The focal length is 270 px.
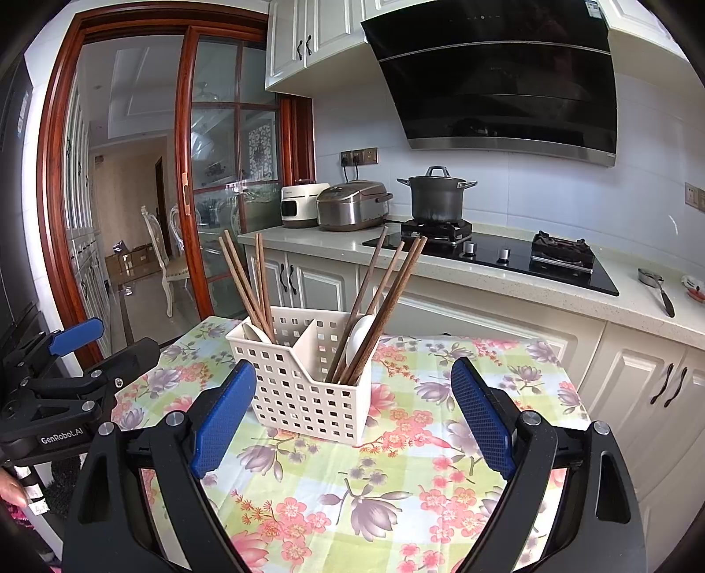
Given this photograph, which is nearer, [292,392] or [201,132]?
[292,392]

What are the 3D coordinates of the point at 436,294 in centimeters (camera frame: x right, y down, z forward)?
(22.4, 0.7, 71.8)

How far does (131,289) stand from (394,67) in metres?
4.488

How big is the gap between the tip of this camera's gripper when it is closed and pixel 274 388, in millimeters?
194

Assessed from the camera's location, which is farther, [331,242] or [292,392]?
[331,242]

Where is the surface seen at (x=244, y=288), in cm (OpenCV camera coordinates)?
(-13.2, -0.4, 31.1)

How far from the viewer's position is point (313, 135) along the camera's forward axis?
153.1 centimetres

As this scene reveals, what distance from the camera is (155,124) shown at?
118.04 inches

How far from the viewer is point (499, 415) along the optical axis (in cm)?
7.8

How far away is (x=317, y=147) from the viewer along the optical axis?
155.6 cm

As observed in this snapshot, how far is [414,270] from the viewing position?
715mm

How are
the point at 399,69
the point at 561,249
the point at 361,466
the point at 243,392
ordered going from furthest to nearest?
the point at 399,69
the point at 561,249
the point at 361,466
the point at 243,392

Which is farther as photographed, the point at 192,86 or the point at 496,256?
the point at 192,86

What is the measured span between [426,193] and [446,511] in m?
0.873

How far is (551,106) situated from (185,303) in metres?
3.328

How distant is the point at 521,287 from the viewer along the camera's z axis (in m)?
0.535

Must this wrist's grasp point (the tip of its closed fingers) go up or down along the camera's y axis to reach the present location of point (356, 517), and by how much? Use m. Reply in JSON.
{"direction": "down", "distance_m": 0.194}

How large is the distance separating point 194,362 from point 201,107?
4.547 ft

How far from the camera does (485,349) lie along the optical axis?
0.474m

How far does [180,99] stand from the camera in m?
0.917

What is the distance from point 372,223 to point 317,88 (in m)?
0.934

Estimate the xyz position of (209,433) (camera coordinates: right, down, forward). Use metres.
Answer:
(-0.050, 0.049, 0.075)

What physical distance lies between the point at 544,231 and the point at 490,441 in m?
1.162

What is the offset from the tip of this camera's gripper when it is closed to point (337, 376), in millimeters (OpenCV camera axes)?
(-19, 58, 164)

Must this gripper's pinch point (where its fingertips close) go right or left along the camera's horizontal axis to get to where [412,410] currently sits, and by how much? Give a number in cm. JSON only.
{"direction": "right", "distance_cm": 8.1}

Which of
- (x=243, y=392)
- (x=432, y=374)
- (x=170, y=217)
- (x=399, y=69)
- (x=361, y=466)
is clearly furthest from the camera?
(x=170, y=217)

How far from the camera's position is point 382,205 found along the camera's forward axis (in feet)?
3.964
